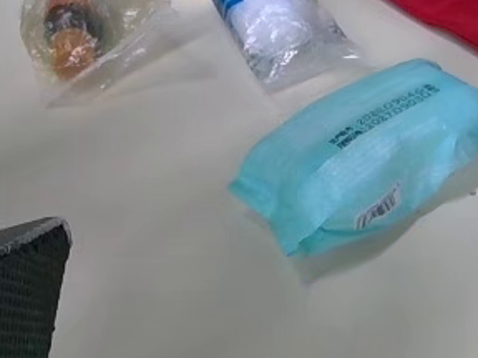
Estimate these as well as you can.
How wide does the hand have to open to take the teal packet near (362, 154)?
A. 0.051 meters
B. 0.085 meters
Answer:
A
